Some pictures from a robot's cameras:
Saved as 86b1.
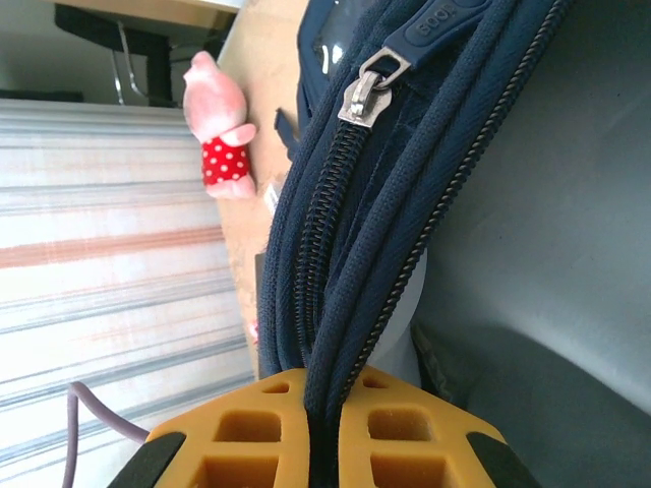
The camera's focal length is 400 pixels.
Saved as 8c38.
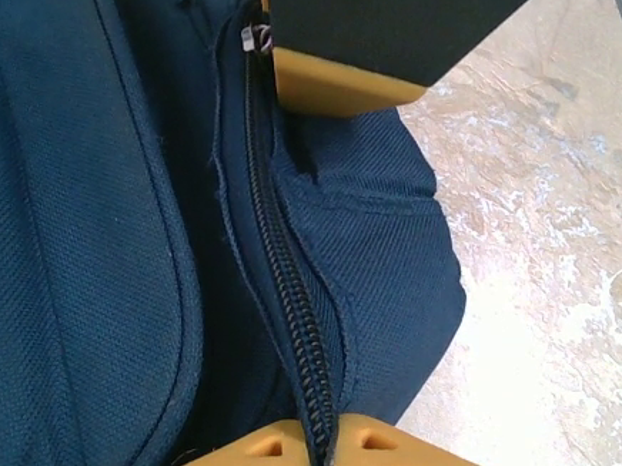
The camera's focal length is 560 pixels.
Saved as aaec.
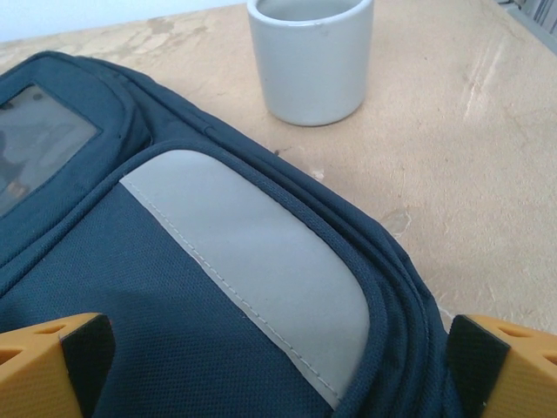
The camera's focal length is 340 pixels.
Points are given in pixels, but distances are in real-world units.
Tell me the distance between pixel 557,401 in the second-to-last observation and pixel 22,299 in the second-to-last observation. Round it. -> About 7 in apart.
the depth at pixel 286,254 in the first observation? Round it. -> Around 3 in.
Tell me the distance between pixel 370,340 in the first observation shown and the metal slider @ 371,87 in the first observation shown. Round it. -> ~2 in
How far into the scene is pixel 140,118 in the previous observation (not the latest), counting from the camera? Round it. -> 5 in.
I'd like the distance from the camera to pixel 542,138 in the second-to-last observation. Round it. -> Around 10 in.
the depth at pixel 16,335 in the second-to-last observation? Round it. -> Estimated at 4 in.
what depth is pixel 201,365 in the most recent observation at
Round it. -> Estimated at 4 in.
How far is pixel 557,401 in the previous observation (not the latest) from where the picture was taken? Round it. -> The camera is 7 in from pixel 557,401 in the previous observation (not the latest).
